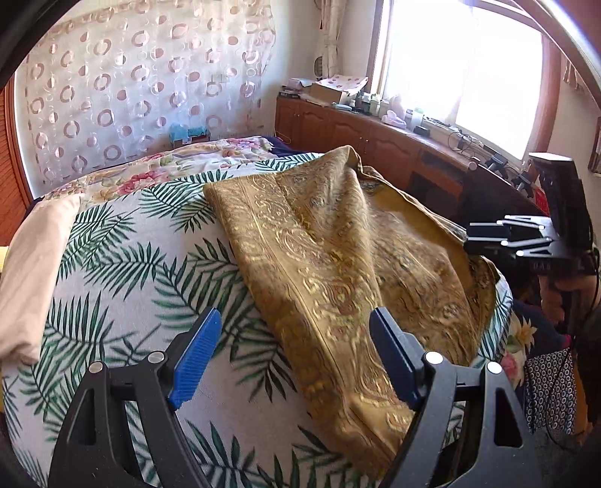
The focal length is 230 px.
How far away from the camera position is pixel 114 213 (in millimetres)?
248

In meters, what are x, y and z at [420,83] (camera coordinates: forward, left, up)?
(1.161, -0.914, 1.236)

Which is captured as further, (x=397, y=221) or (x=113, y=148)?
(x=113, y=148)

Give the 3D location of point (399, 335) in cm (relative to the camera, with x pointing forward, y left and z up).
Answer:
(8.2, -4.2, -3.3)

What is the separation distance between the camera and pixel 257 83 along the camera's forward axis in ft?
5.095

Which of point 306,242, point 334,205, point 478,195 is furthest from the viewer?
point 478,195

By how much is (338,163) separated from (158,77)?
1741 millimetres

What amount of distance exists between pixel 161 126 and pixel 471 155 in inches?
85.36

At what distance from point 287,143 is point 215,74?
895 mm

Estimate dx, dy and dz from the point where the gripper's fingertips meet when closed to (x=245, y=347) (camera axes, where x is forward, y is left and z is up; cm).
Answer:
(2.5, 3.5, -3.3)

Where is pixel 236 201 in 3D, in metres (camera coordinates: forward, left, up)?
(0.235, 0.060, 0.054)

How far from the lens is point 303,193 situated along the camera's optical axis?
0.871 ft

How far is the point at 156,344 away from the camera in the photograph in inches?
5.64

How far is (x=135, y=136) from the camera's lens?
4.190 ft

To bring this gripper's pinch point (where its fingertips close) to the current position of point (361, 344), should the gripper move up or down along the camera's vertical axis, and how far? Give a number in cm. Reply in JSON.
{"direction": "down", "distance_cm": 2.2}

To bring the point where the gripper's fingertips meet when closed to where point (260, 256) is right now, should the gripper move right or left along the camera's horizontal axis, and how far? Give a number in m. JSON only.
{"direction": "left", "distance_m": 0.026}

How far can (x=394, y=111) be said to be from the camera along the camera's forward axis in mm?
1241

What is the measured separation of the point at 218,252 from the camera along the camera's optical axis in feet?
0.725

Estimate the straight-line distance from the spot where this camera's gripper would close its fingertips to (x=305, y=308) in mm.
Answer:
15

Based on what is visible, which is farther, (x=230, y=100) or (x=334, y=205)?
(x=230, y=100)

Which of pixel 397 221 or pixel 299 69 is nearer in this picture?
pixel 397 221

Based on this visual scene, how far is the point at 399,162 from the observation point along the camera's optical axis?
118.4cm

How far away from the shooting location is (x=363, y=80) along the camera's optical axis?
139.8 cm

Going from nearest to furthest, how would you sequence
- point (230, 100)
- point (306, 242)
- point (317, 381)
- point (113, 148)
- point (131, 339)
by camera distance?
point (317, 381)
point (131, 339)
point (306, 242)
point (113, 148)
point (230, 100)

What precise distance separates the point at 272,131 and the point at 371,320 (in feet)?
7.290

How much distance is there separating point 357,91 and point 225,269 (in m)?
1.821

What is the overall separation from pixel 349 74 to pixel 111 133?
1.940 m
